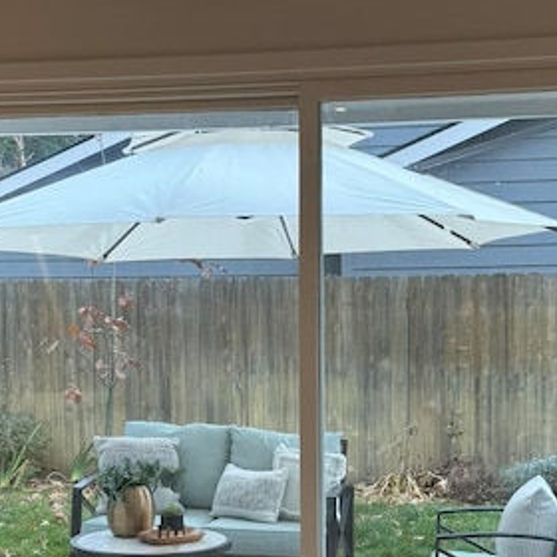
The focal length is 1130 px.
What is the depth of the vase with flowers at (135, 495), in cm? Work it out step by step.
Opposite edges: (128, 454), (128, 538)
True size ≈ 27.9 cm
Size in the image = 538 - 454 = 84 px
Depth = focal length × true size / size in the image = 1130 × 27.9 / 84 = 375.3 cm
